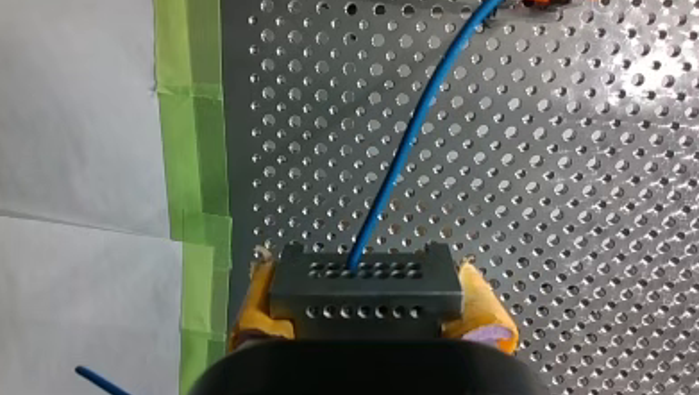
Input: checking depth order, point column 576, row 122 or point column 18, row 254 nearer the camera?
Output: point column 576, row 122
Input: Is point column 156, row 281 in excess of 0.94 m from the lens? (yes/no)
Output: No
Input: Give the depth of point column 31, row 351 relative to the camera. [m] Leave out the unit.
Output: 0.508
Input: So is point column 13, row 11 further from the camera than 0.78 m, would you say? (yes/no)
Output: No
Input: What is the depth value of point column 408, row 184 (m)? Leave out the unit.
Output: 0.410
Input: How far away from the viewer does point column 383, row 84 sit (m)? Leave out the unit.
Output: 0.392
